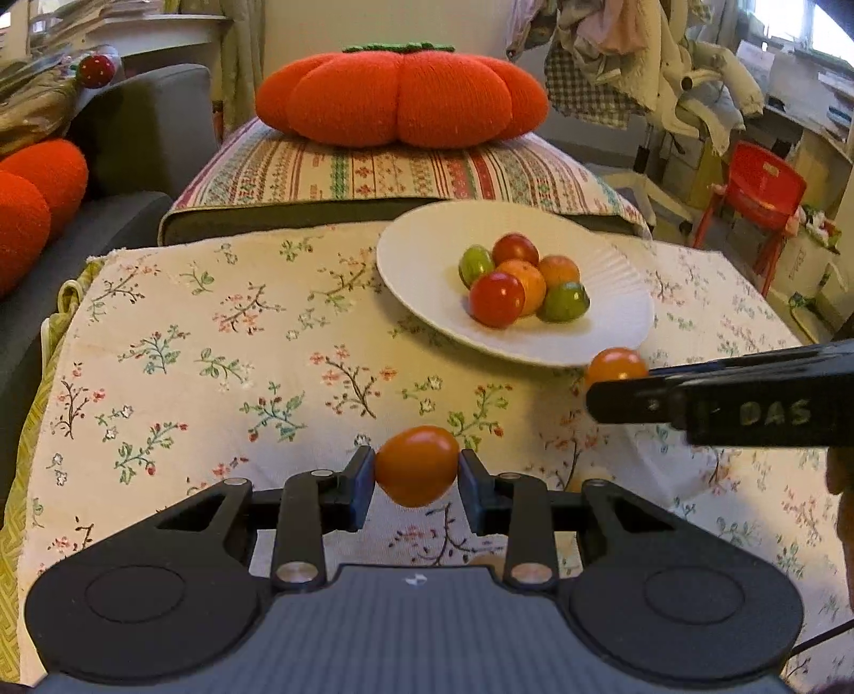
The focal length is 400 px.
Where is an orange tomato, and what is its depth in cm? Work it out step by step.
Position in the image: (416, 463)
Edge pixels: (386, 492), (451, 434)
Size in the image = sqrt((451 - 386)^2 + (492 - 434)^2) = 87 px
Physical size: about 3.4 cm
Depth = focal length * physical size / size in the image = 400 * 3.4 / 87 = 15.6 cm
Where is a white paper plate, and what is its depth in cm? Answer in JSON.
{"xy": [419, 249], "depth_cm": 30.2}
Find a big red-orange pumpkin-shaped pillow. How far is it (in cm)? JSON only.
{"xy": [419, 95], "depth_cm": 32.1}
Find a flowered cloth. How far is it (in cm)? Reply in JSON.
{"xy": [256, 357], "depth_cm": 24.8}
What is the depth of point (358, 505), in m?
0.109
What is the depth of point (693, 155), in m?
1.410
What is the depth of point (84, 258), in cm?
27.9
